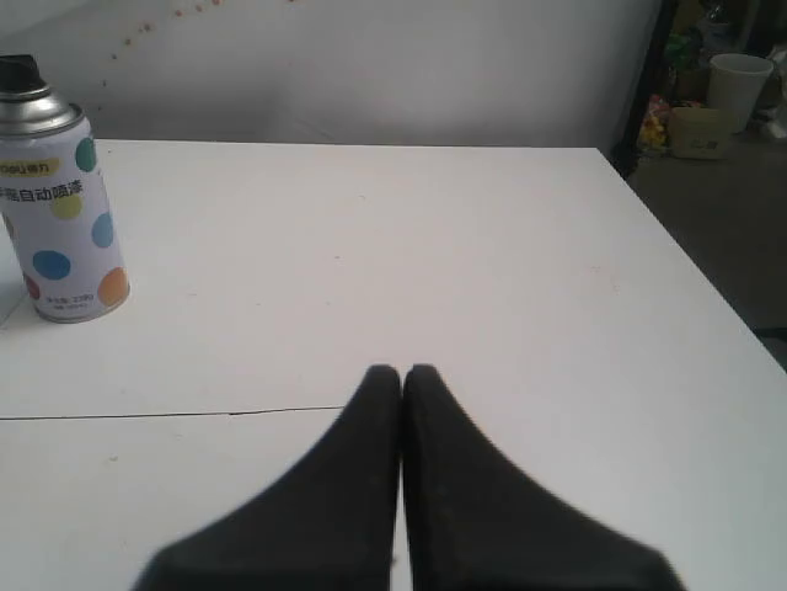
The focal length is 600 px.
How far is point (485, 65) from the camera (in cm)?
72.9
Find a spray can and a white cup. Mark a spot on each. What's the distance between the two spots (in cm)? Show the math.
Spray can: at (59, 209), depth ≈ 36.2 cm
White cup: at (739, 83), depth ≈ 260.2 cm
Offset across the image ≈ 183.7 cm
Depth offset = 260.2 - 36.2 = 224.0 cm
Distance = sqrt(offset across the image^2 + depth offset^2) = sqrt(183.7^2 + 224.0^2) = 289.7 cm
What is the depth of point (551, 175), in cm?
63.8
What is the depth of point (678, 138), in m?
2.506
